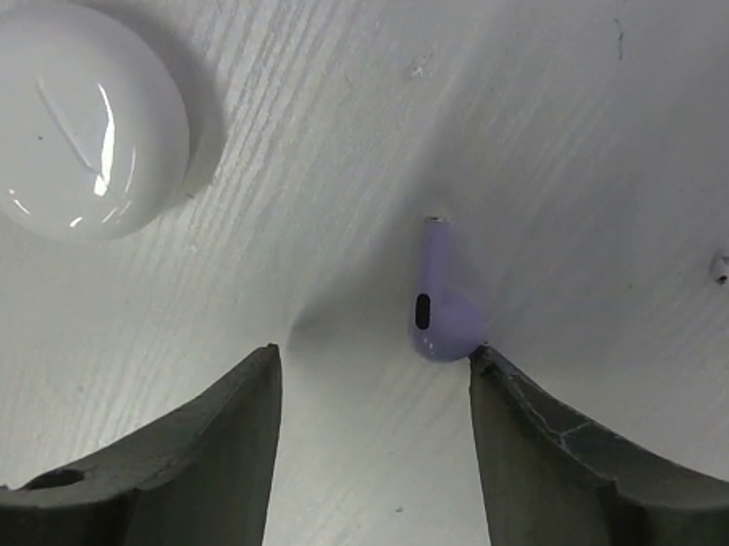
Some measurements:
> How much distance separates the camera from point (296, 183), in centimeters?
About 14.3cm.
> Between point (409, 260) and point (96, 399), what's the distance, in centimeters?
Around 9.9cm, point to point.
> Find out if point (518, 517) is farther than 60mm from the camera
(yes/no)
Yes
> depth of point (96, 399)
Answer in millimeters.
Somewhere near 176mm.
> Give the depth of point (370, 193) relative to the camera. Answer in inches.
Estimated at 5.5in.
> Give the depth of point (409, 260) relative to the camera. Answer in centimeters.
I'd say 14.4cm.
